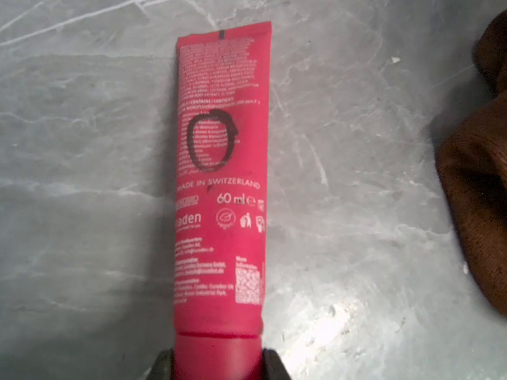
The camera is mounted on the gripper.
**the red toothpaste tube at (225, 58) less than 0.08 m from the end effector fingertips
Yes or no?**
no

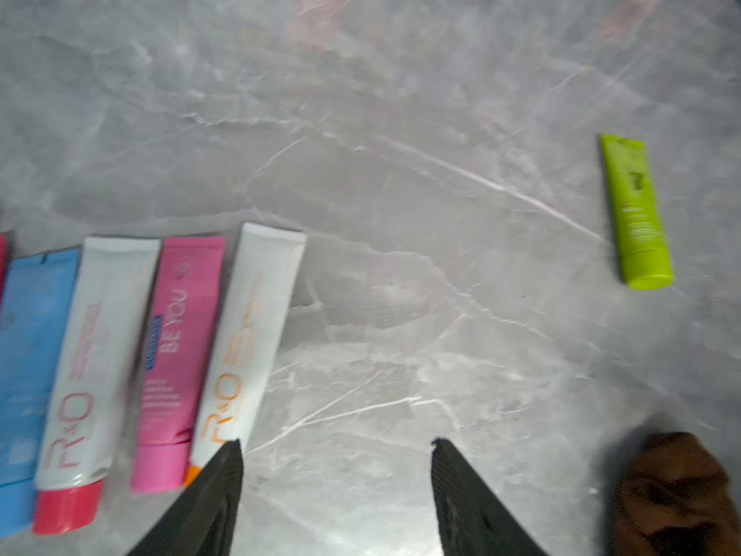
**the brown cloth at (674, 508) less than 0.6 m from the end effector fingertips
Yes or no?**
yes

